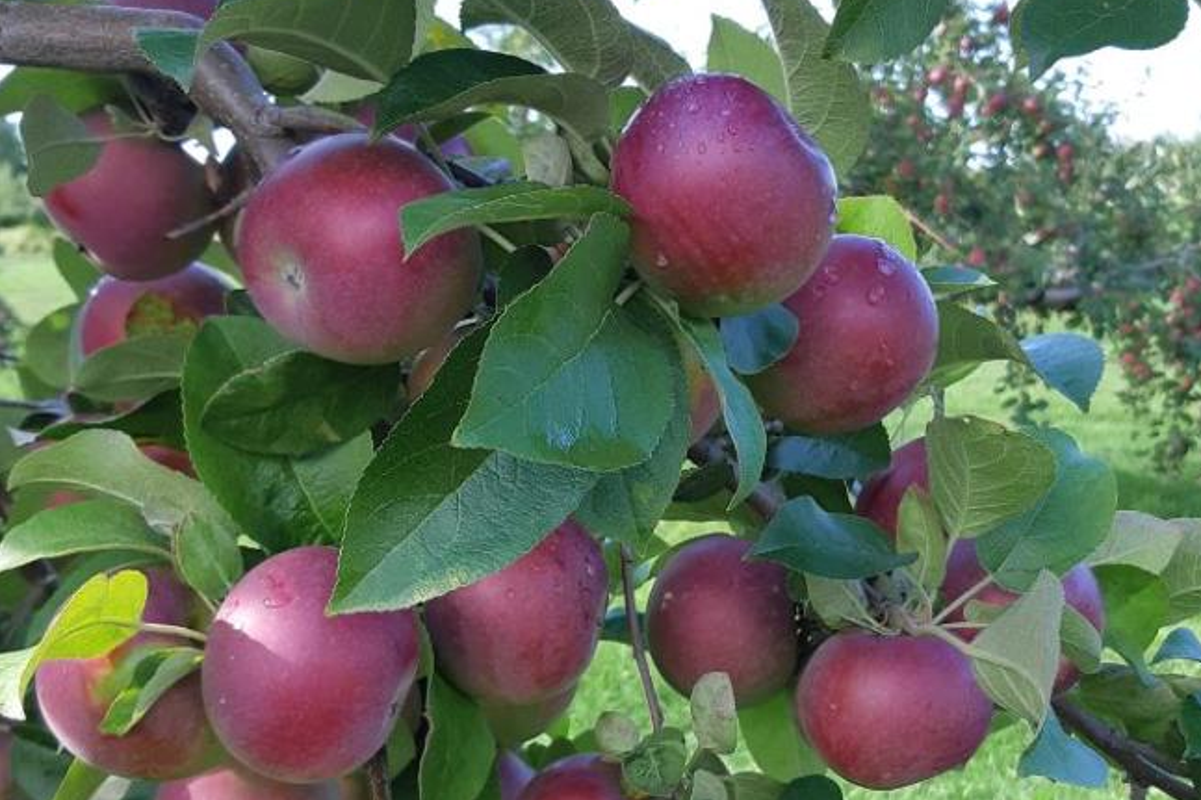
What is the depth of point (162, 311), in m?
0.96
